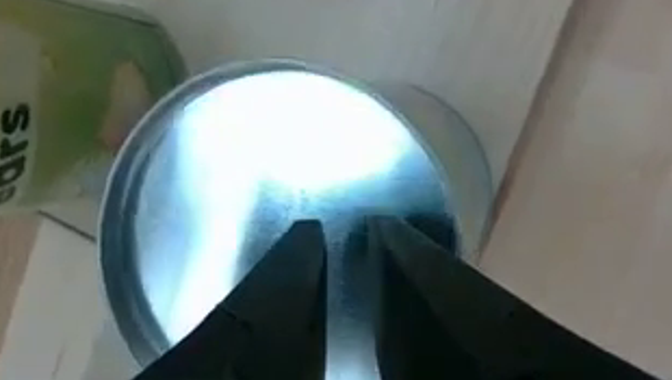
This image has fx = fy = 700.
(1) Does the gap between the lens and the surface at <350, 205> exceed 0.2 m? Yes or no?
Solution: no
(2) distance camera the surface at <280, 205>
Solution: around 12.3 cm
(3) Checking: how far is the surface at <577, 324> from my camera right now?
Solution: around 25.3 cm
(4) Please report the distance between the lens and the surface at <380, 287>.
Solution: around 9.6 cm
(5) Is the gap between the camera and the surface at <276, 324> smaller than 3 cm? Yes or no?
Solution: no
